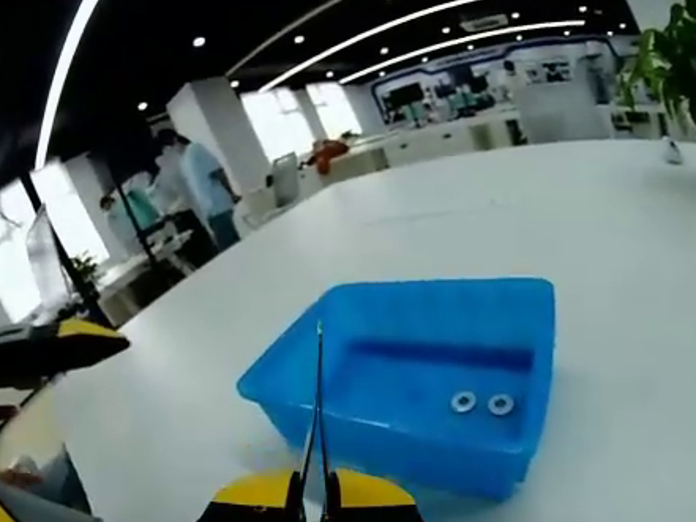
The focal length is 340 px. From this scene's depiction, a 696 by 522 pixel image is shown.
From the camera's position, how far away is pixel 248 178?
150.63 inches

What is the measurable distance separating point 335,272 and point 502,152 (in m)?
0.69

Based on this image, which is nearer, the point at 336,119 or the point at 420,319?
the point at 420,319

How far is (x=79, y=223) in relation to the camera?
3.11 meters

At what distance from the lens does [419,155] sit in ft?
8.41

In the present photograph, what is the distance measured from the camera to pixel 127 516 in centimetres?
14.6

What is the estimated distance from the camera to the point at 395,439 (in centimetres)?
12.5

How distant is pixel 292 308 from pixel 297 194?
6.321ft

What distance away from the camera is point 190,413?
0.25m

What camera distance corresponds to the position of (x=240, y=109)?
3818 mm

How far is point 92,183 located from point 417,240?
4466 millimetres

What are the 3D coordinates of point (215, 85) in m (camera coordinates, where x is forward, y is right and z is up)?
(3.536, -1.562, 2.264)

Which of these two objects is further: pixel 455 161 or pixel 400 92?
pixel 400 92

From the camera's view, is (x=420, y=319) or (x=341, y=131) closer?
(x=420, y=319)

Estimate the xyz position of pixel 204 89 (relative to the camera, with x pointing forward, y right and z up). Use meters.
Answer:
(3.411, -1.652, 2.170)

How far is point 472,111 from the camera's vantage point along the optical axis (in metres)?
4.50

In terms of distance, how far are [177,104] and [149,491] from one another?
4455 mm
